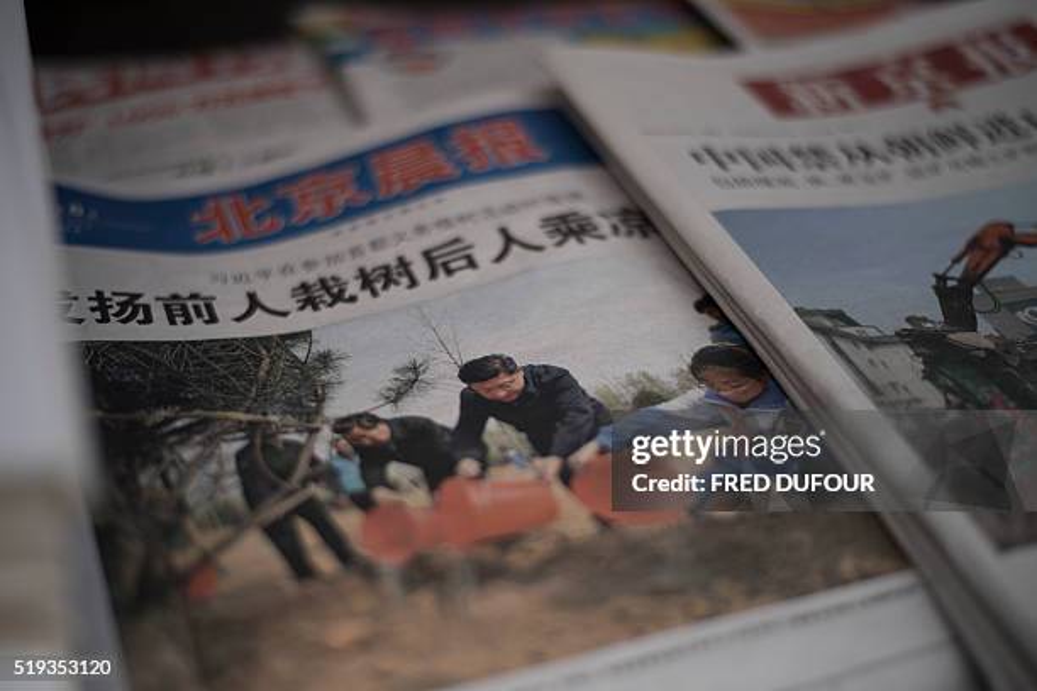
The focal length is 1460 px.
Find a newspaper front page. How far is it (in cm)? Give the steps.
Position in the image: (373, 402)
Opposite edges: (61, 293), (970, 673)
Span in the image = √((970 - 61)² + (673 - 293)²) = 985 px
Real span ≈ 40.0 cm
Depth = focal length × real span / span in the image = 1460 × 40.0 / 985 = 59.3 cm
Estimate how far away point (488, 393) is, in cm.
60.2
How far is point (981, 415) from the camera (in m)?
0.575
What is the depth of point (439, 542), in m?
0.545
